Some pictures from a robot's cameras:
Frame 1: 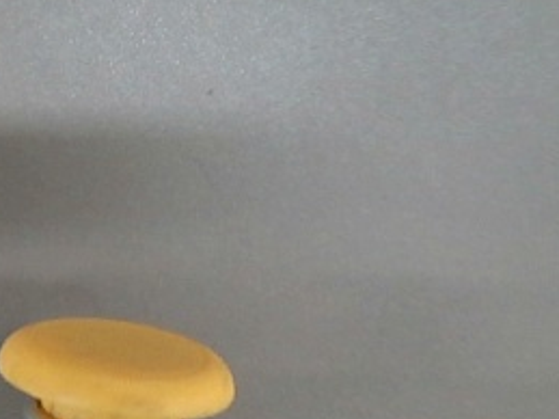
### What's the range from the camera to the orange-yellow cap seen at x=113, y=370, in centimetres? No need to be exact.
14 centimeters

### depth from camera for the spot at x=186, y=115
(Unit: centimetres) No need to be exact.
22 centimeters

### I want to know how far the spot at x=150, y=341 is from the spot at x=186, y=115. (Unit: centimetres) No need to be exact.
9 centimeters

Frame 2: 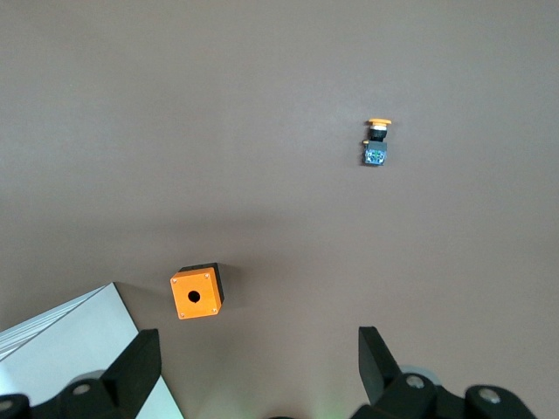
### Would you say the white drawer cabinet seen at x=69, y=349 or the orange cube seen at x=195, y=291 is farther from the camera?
The orange cube

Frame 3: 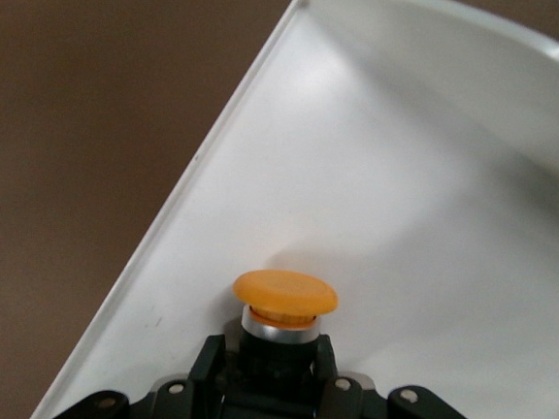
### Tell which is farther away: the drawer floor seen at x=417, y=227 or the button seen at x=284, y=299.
The drawer floor

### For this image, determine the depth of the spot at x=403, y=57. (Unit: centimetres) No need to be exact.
15 centimeters

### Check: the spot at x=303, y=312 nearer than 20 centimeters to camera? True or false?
True

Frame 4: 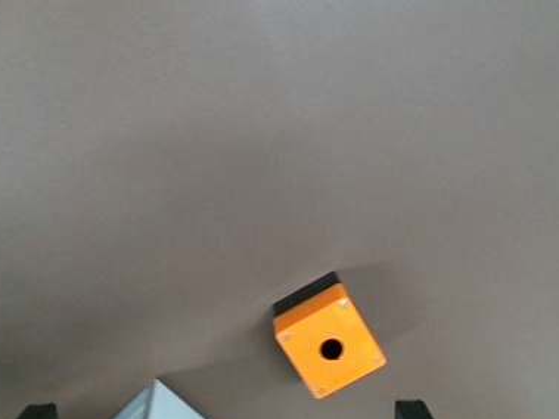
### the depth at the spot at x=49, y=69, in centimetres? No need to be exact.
49 centimeters

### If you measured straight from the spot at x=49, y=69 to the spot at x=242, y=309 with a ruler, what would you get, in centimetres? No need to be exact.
28 centimeters

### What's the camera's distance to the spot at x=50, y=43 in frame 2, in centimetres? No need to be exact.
59 centimeters

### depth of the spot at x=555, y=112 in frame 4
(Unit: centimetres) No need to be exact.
53 centimeters

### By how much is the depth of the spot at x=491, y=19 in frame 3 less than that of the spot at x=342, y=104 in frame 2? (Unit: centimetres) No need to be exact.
44 centimeters

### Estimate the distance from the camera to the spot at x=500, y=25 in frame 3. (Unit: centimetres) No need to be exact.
16 centimeters

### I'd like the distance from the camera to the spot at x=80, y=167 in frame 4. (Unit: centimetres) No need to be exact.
51 centimeters

